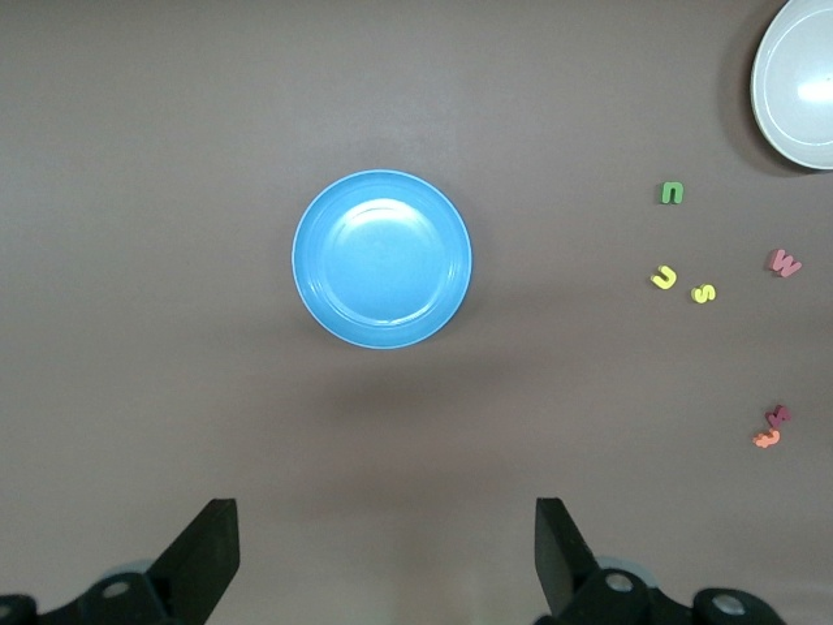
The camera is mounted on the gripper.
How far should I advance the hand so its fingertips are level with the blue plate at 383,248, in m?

0.418 metres

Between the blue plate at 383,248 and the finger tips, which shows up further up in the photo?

the blue plate at 383,248

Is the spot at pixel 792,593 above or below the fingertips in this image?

below

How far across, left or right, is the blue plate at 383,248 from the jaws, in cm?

left 3.3 centimetres

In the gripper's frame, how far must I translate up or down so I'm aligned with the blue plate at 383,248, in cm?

up 10.5 centimetres

